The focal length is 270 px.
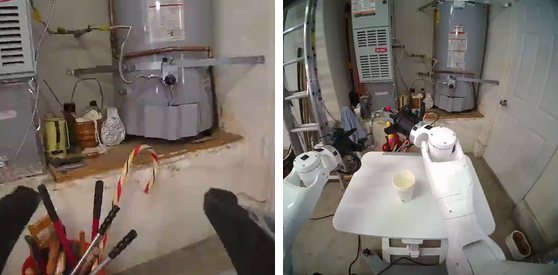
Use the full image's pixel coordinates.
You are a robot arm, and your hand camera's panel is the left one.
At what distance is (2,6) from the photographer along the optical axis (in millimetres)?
879

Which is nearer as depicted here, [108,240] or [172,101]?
[108,240]

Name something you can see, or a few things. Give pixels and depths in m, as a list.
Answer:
- red-and-white candy cane [125,170]: 1.077 m

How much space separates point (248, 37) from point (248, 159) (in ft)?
2.350

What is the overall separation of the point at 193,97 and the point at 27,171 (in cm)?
94.5

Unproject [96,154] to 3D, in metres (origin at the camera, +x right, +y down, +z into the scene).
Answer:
(-0.209, 0.089, 1.387)

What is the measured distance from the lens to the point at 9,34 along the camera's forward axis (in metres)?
0.911

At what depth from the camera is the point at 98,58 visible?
182.0 cm

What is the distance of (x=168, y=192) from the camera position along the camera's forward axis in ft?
4.651

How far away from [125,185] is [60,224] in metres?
0.393

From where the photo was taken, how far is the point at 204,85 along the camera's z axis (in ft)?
4.988

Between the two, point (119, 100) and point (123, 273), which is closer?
point (123, 273)

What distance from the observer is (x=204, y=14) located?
1.448 metres

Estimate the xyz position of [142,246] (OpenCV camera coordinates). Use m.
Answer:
(0.031, 0.579, 1.414)

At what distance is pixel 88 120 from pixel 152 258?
0.841 m

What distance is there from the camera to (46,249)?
1003 millimetres

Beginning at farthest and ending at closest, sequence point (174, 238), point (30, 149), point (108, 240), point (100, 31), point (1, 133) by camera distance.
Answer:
point (100, 31) > point (174, 238) > point (108, 240) > point (30, 149) > point (1, 133)

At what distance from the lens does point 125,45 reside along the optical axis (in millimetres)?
1441
